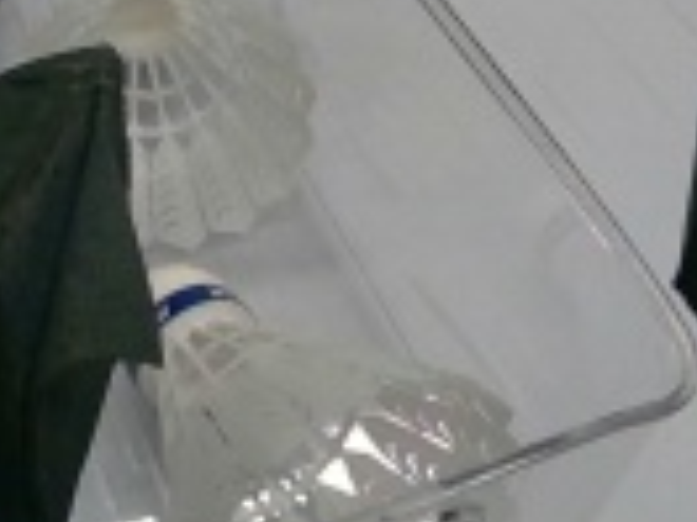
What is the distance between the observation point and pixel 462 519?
0.152 meters

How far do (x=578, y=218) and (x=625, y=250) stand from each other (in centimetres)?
1.1

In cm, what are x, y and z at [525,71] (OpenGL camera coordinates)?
(5.0, 5.3, -31.9)

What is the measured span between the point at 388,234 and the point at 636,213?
6.7 centimetres

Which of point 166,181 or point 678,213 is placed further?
point 678,213

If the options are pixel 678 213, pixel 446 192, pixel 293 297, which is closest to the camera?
pixel 446 192

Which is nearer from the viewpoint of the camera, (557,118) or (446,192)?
(446,192)

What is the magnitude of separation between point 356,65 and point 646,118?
104mm

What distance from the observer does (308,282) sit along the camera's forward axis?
0.845 ft

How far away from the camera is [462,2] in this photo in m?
0.334

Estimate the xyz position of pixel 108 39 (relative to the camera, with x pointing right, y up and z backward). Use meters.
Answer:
(-0.057, 0.053, -0.270)

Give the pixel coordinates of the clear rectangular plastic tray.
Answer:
(504,255)

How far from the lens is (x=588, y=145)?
30.3cm

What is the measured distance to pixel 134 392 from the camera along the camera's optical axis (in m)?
0.234

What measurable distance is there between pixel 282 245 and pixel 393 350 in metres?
0.037

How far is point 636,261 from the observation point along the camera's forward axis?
0.171 metres

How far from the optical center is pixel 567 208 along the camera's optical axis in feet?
0.597

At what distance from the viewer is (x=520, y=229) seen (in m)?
0.199
